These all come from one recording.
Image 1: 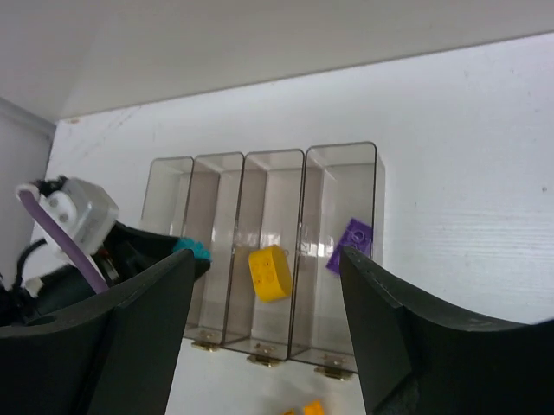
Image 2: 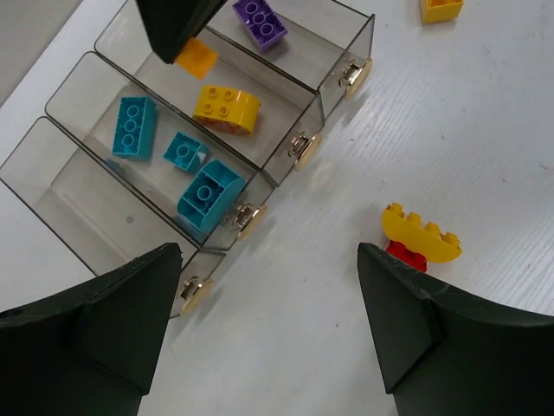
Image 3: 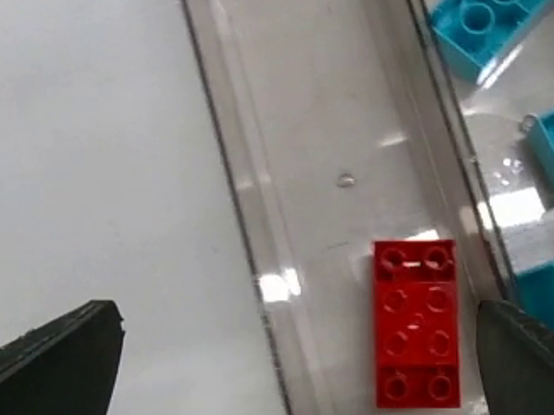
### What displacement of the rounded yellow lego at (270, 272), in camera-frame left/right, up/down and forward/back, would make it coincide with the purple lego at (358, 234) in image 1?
9.7 centimeters to the right, 4.4 centimeters up and 1.4 centimeters back.

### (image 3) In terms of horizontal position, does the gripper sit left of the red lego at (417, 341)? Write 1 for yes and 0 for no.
1

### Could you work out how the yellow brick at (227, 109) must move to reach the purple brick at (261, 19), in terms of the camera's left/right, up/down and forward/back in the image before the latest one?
2.8 centimeters to the right, 10.6 centimeters up and 4.0 centimeters forward.

